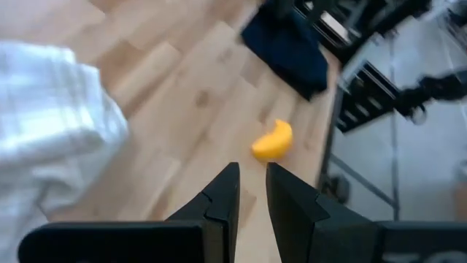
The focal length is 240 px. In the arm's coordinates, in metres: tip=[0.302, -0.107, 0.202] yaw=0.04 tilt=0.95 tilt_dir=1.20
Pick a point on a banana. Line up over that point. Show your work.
Banana: pixel (272, 141)
Where the gripper would land: (155, 226)
Gap right in the picture ≈ 0.160 m
Gap up in the picture ≈ 0.136 m
Picture right, in the arm's axes = (cos(yaw), sin(yaw)) = (cos(0.04), sin(0.04)) = (0.999, 0.040)
Picture up, in the arm's axes = (-sin(yaw), cos(yaw)) = (-0.040, 0.999)
Move = gap right × picture right + gap up × picture up = 0.160 × (0.999, 0.040) + 0.136 × (-0.040, 0.999) = (0.154, 0.142) m
New position = tip + move = (0.302, -0.107) + (0.154, 0.142) = (0.456, 0.035) m
Length of the move = √(0.154² + 0.142²) = 0.209 m
Lined up already (within 0.02 m)? 0.209 ≥ 0.02, so no
